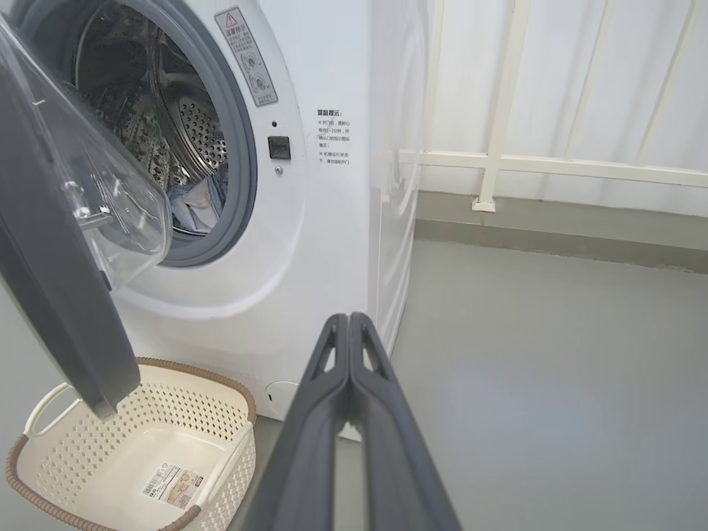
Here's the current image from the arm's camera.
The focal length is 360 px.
Range to the spot at (397,181)?
~17.7 inches
Depth of the spot at (232,268) from the viewer?
~17.4 inches
In this photo, does the spot at (483,322) lie less than 13 inches from the point the shot was taken from? (Y/N)
N
The spot at (353,218) or the spot at (495,272): which one is farther away from the camera?
The spot at (495,272)
please estimate depth for the spot at (544,127)
~40.5 inches
